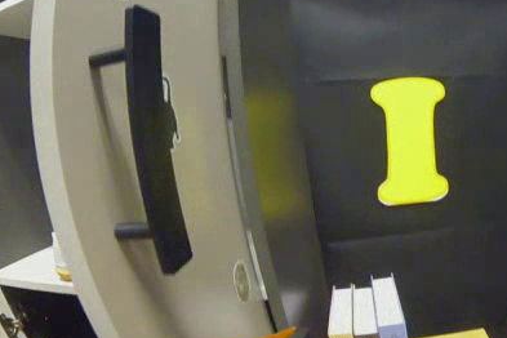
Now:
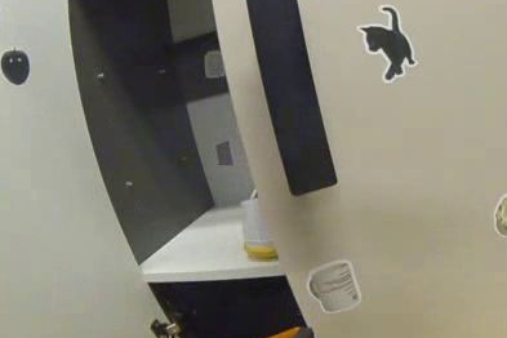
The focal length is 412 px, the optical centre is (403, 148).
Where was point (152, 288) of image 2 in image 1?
[2, 289]
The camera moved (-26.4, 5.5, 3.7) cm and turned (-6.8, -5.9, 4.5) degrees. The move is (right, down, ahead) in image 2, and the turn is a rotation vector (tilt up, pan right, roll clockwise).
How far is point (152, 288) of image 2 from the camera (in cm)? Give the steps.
Match in image 1: (2, 289)
Lens distortion: too large to triangulate
Estimated depth ≈ 44.3 cm
